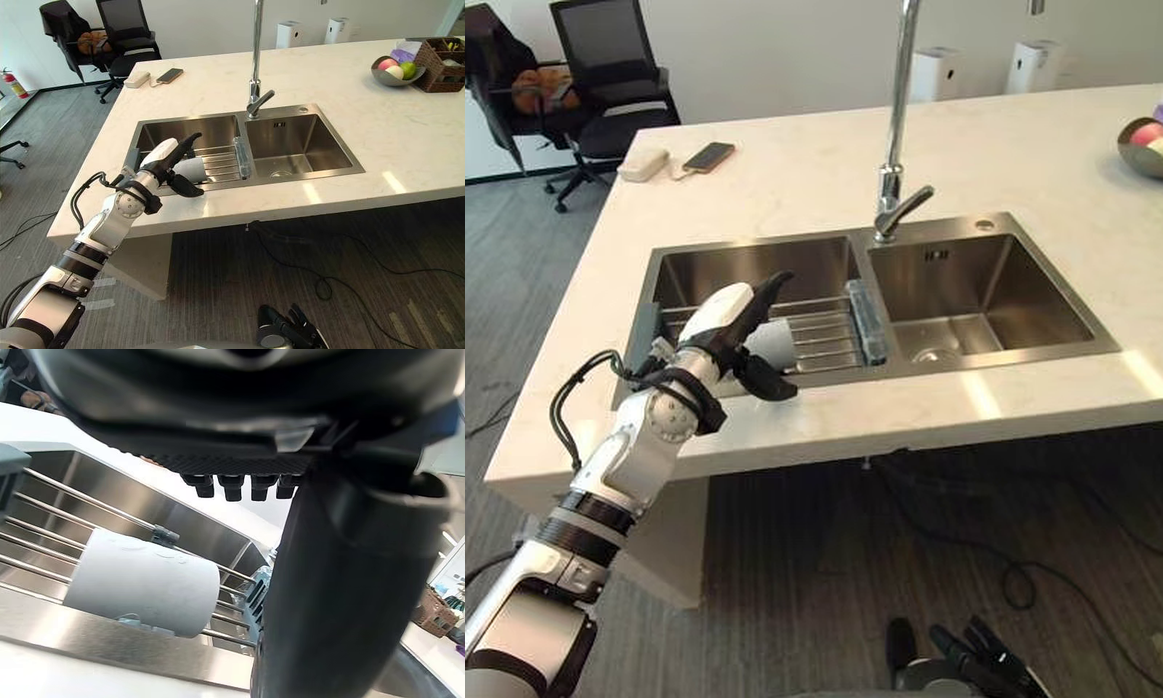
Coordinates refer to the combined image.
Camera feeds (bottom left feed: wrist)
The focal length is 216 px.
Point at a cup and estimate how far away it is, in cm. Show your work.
Location: (141, 582)
Edges: (78, 565), (215, 603)
Size in the image = sqrt((215 - 78)^2 + (603 - 565)^2) = 142 px
Physical size: about 10.1 cm
Distance from the camera = focal length * physical size / size in the image = 216 * 10.1 / 142 = 15.4 cm
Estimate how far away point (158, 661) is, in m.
0.124
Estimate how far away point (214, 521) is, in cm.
47.1
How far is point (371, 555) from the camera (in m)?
0.046
